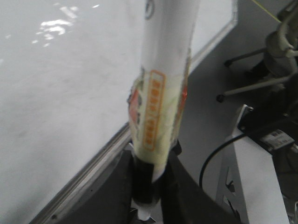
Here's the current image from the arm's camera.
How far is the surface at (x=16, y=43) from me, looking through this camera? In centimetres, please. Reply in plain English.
The estimated depth of the surface at (x=16, y=43) from the camera is 14.6 cm.
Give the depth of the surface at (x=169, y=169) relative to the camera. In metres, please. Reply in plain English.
The range from the camera to the surface at (x=169, y=169) is 0.093 m.
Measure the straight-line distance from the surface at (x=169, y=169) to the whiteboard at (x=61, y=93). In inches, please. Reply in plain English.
distance from the surface at (x=169, y=169) to the whiteboard at (x=61, y=93) is roughly 4.7 in
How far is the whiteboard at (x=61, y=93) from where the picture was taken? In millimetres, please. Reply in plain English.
Seen from the camera, the whiteboard at (x=61, y=93) lies at a depth of 177 mm.
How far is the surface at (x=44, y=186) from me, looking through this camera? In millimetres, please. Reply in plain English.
Along the camera's viewing axis, the surface at (x=44, y=186) is 175 mm out.
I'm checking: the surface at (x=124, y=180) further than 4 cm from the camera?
Yes.
